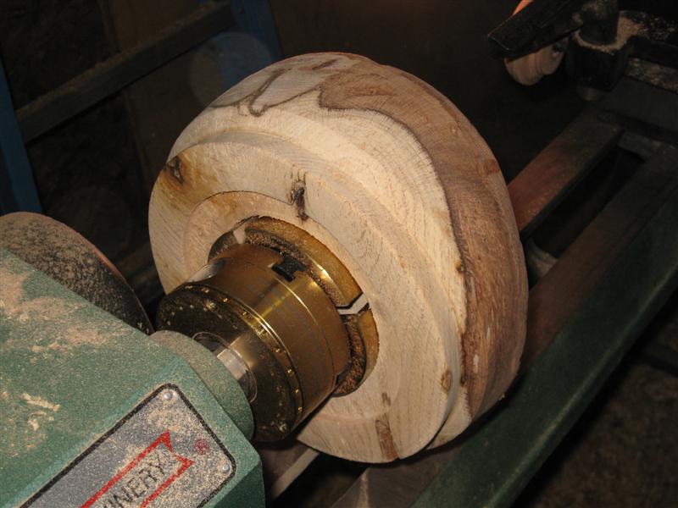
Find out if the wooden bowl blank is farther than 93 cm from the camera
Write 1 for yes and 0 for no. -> 0
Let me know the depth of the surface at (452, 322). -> ~61.2 cm
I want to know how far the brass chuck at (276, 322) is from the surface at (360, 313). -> ~4.7 cm
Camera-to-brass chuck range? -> ~63.5 cm
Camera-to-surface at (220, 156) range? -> ~65.2 cm
